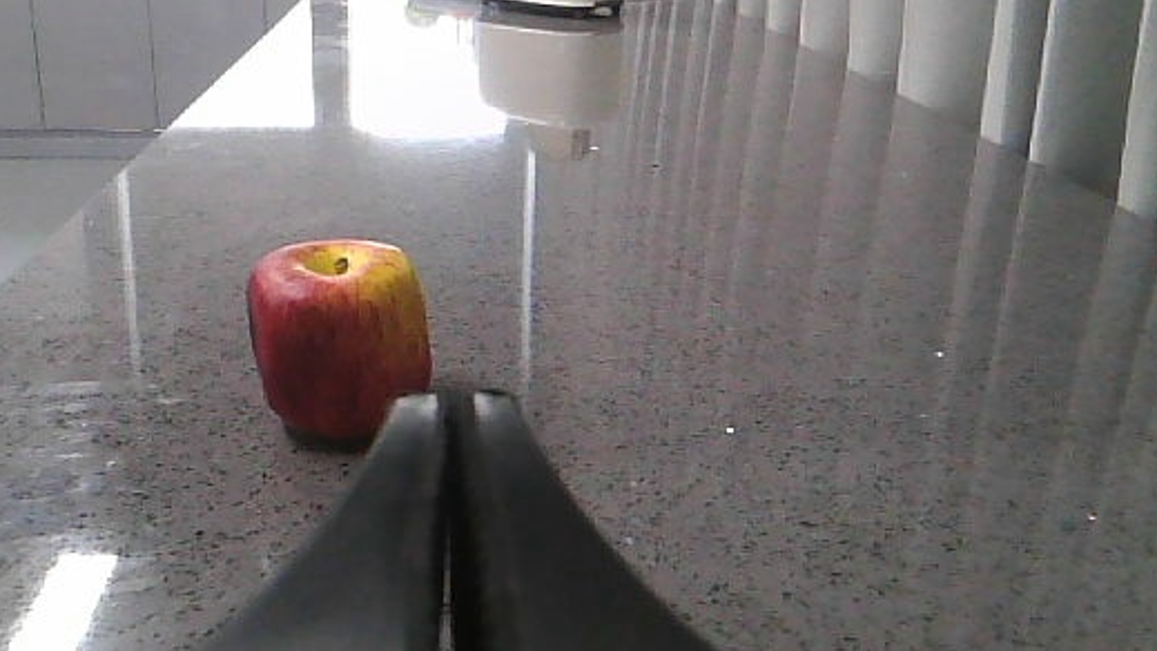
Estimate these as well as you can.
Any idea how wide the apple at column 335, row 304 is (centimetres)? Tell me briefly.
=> Around 6.3cm across.
